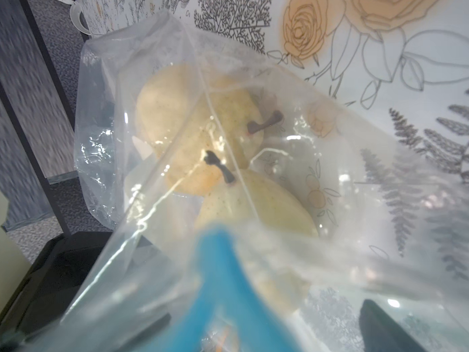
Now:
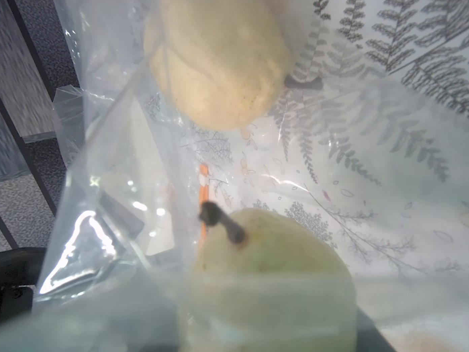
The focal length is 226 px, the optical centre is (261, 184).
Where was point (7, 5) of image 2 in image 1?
[38, 49]
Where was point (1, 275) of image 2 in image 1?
moved
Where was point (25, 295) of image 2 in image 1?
moved
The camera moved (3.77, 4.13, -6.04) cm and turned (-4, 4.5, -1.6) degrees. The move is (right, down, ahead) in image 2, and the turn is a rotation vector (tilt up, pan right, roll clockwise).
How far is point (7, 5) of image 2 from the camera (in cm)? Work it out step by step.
Match in image 1: (38, 49)
Lens distortion: small, but non-square pixels can throw off triangulation
Estimated depth: about 48.6 cm
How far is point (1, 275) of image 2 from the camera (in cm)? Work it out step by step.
Match in image 1: it moved, so can't triangulate
Estimated depth: about 18.0 cm
